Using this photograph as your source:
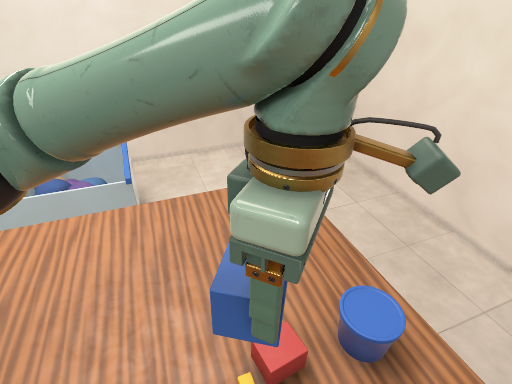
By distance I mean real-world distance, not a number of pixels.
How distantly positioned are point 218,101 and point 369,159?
2.678 m

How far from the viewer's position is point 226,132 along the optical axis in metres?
2.911

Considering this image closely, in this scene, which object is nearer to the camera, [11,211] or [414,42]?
[11,211]

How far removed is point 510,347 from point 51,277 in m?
1.792

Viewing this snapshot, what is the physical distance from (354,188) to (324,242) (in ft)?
5.897

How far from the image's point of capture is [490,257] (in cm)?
183.3

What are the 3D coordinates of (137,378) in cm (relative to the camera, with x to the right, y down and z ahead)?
(-18.7, 29.4, 48.5)

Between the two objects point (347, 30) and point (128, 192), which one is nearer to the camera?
point (347, 30)

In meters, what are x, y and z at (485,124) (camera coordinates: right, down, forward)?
(1.286, -0.378, 1.721)

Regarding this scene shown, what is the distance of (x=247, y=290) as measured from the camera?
0.244m

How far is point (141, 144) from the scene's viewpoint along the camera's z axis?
266.4cm

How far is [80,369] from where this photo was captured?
49.4 cm

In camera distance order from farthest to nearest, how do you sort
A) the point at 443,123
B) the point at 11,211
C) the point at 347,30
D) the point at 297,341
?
the point at 443,123 → the point at 11,211 → the point at 297,341 → the point at 347,30

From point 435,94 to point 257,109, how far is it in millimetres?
2191

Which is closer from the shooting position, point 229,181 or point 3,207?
point 229,181

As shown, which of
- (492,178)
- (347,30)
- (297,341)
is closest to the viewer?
(347,30)

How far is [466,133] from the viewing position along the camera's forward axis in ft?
6.002

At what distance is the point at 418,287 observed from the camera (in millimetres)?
1631

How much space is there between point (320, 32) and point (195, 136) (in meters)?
2.782

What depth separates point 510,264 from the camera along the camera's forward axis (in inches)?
68.40

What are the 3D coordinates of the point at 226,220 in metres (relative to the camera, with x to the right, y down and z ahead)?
(-0.079, 0.076, 0.822)

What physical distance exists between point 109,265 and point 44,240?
0.201 metres

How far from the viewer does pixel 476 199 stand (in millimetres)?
1848
